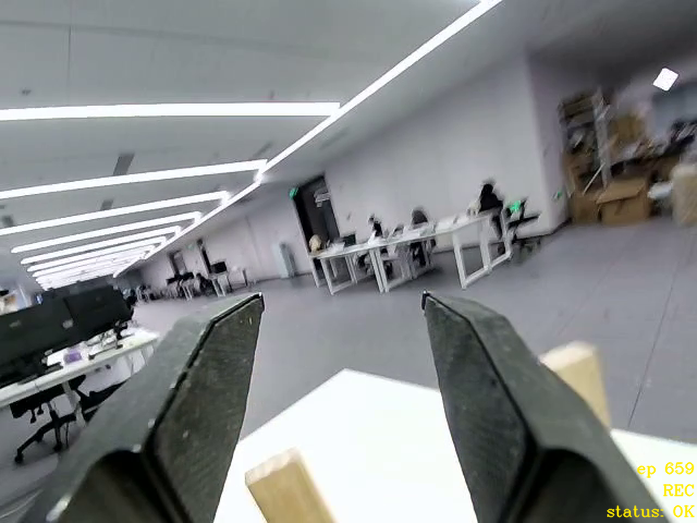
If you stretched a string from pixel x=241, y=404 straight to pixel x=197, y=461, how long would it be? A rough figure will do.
2 centimeters or so.
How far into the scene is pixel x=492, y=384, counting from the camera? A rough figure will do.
Close to 6 centimeters.
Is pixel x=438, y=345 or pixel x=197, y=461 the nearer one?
The nearer one is pixel x=197, y=461.
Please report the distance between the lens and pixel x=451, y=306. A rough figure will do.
Its depth is about 8 centimeters.
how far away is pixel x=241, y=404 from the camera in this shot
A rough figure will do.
I'd say 8 centimeters.
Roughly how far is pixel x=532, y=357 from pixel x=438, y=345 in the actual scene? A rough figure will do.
My estimate is 3 centimeters.
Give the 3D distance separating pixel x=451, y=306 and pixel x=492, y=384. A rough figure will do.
I get 2 centimeters.
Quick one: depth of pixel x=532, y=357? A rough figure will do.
It's about 6 centimeters away.
